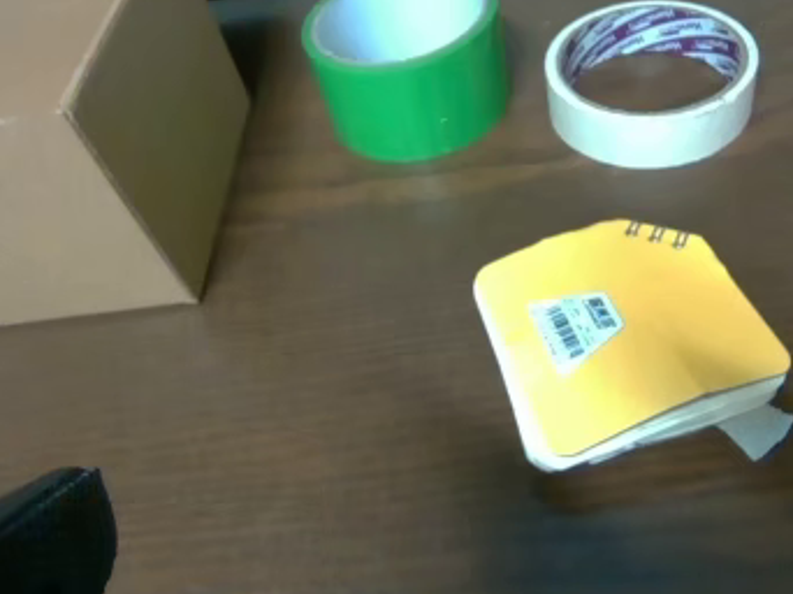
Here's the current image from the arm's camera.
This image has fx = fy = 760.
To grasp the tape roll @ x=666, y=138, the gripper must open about 3 inches.
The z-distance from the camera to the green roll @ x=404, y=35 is 15 inches.
